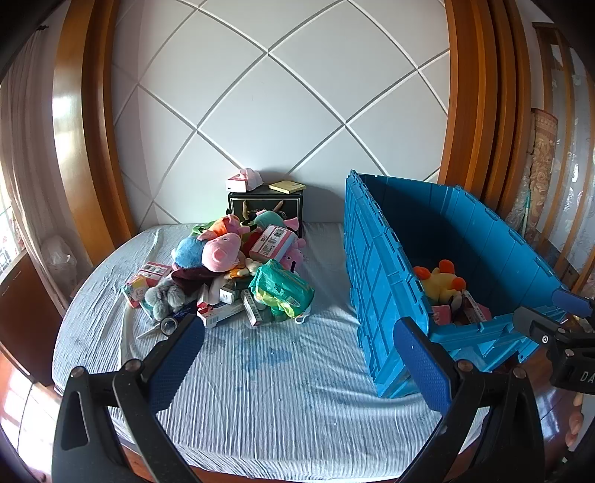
How far from the camera would you say the pale sheet at <259, 390> is?
41.2 centimetres.

How far from the camera would you say the surface at <126, 185> is?
95.9 centimetres.

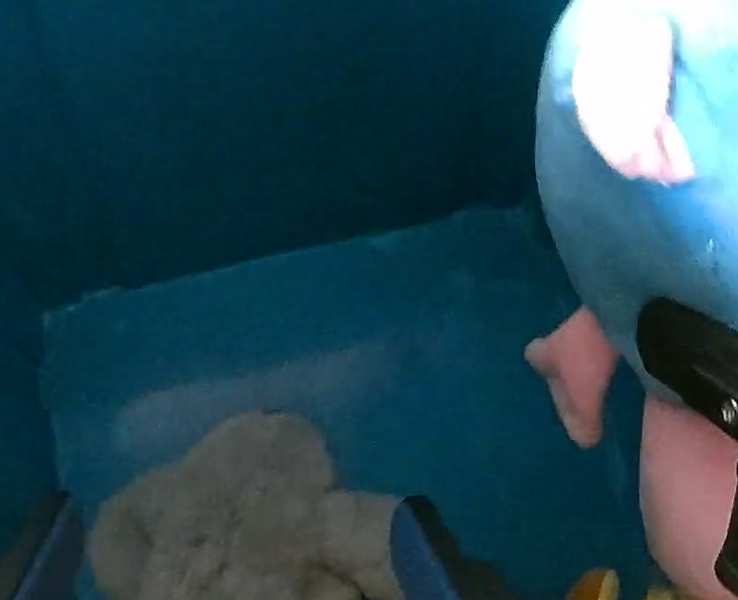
How far from the camera would you say the surface at <131, 377> is?
26.6 centimetres.

How far from the camera would you say the surface at <97, 493> is?
24.0 centimetres.

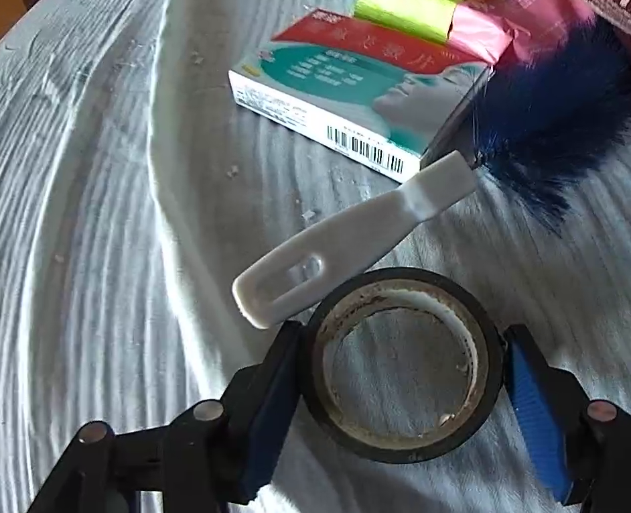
How far from the camera would you say the red-teal box at <348, 87> is?
16.4 centimetres.

How far from the camera would you say the surface at <443, 403> is?
12.1 centimetres.

